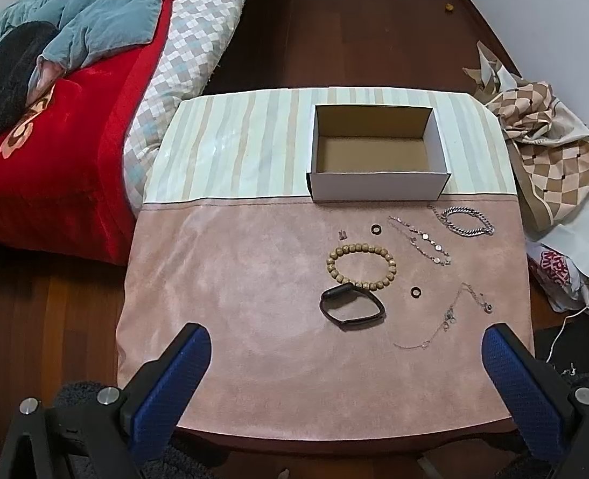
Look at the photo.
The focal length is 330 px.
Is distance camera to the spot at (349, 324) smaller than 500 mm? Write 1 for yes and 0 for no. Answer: 1
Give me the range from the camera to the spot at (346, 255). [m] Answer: The depth is 0.422 m.
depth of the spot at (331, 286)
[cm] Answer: It's roughly 40.8 cm from the lens.
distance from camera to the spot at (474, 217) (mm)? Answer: Maybe 417 mm.
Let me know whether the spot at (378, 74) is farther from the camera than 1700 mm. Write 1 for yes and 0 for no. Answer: 0
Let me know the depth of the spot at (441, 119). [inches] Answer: Estimated at 19.2 in.
